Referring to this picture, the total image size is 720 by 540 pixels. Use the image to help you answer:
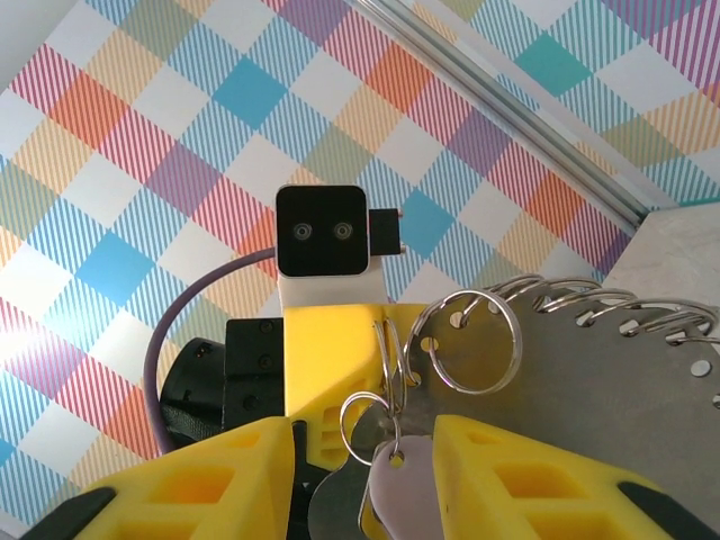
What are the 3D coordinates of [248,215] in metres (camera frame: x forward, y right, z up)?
(0.710, -0.171, 0.090)

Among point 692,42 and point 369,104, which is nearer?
point 692,42

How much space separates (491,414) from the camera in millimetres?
121

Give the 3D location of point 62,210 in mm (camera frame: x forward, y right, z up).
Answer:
(674, -450, 93)

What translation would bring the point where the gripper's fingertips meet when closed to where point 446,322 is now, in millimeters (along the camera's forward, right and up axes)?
(31, 24, 21)

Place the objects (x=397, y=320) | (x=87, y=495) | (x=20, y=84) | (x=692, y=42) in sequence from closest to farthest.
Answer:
(x=87, y=495) → (x=397, y=320) → (x=692, y=42) → (x=20, y=84)

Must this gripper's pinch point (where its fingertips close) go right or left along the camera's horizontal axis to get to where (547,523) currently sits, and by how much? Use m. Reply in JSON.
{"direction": "right", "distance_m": 0.024}

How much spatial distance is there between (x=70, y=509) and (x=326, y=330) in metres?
0.070

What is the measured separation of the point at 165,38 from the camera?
690 millimetres

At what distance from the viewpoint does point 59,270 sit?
26.56 inches

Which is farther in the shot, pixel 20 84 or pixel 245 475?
pixel 20 84

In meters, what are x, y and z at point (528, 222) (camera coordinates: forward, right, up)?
(0.773, 0.304, 0.087)

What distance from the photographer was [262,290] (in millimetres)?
714

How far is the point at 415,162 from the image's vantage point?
2.445 ft

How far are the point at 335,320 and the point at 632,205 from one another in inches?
32.54

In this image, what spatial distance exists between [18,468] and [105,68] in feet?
2.066

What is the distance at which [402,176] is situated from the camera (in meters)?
0.742

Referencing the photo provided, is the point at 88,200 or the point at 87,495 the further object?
the point at 88,200

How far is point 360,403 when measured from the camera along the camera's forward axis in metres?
0.116

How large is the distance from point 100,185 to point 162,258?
14.6cm

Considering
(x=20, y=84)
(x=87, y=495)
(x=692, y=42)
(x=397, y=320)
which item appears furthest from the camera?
(x=20, y=84)

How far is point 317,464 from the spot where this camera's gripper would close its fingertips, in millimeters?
41

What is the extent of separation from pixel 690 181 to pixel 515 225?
0.253m

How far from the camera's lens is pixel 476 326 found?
125mm

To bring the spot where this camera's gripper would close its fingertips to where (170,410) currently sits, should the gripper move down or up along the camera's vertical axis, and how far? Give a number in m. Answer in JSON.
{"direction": "down", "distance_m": 0.039}

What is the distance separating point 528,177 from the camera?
772mm

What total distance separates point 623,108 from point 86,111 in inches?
31.17
